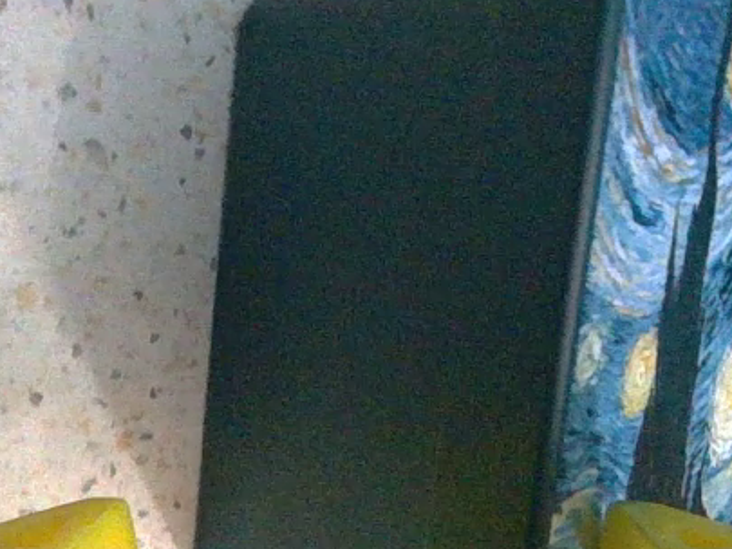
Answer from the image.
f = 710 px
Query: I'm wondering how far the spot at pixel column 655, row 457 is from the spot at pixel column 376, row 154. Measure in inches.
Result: 2.2
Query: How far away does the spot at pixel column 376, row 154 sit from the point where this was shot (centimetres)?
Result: 9.7
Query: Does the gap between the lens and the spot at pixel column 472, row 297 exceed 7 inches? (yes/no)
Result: No.
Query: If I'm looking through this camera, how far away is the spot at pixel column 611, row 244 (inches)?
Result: 3.0
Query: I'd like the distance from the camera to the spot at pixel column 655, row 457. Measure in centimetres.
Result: 9.6
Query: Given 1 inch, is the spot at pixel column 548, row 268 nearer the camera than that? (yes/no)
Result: No.
